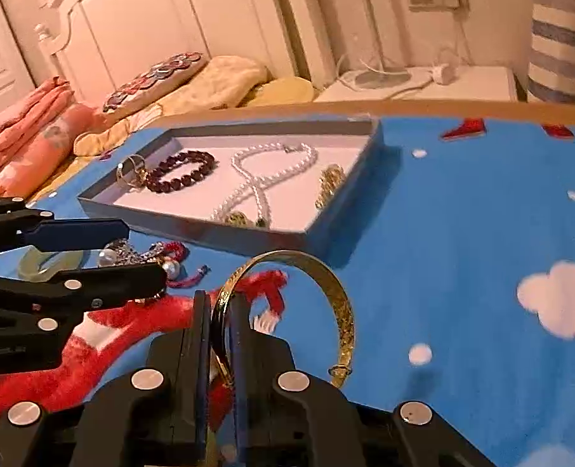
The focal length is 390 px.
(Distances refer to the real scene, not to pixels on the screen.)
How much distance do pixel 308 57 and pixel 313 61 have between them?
1.9 centimetres

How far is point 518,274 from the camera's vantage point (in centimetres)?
21.5

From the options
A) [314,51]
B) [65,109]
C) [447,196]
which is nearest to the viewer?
[447,196]

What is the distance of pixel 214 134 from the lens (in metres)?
0.468

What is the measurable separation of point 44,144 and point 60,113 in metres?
0.173

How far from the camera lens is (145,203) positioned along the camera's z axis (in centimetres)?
40.8

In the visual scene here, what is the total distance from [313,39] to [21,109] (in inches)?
40.40

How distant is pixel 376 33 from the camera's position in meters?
0.944

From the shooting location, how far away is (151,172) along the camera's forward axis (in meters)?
0.443

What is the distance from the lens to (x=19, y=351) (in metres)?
0.107

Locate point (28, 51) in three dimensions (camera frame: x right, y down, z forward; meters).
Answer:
(-1.564, -1.131, 1.840)

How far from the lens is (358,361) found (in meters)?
0.203

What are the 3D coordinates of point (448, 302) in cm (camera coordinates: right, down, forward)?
(9.6, 4.1, 21.7)

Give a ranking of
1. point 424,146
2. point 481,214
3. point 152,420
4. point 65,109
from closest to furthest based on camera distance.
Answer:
1. point 152,420
2. point 481,214
3. point 424,146
4. point 65,109

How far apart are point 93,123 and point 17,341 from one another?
1436mm

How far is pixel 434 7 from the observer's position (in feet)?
2.911

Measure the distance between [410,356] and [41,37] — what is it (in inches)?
89.59

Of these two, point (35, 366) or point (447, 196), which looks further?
point (447, 196)

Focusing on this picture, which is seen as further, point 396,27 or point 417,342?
point 396,27

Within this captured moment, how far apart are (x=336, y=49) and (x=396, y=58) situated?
0.635ft

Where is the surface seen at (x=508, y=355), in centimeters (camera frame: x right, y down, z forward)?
(11.9, 6.4, 17.7)

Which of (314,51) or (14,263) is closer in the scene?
(14,263)

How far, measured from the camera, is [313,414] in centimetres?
6.8
